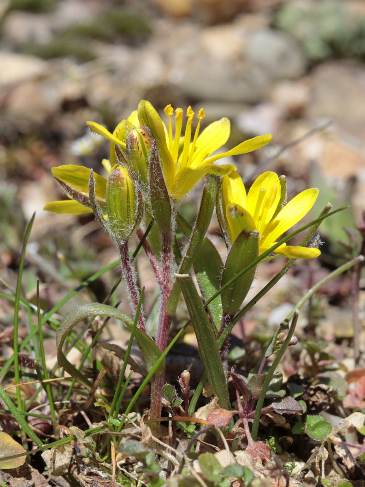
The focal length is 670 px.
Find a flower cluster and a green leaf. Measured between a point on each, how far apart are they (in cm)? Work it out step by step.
Flower cluster: at (178, 178), depth ≈ 11.7 cm
Green leaf: at (195, 237), depth ≈ 11.7 cm
Gap in the image plane ≈ 1.1 cm
Depth gap = 11.7 - 11.7 = 0.0 cm
Distance = √(gap in the image plane² + depth gap²) = √(1.1² + 0.0²) = 1.1 cm
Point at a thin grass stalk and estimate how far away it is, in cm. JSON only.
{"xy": [18, 309], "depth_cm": 13.0}
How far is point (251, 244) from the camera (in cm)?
11.2
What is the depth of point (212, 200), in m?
0.12
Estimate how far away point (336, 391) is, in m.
0.14
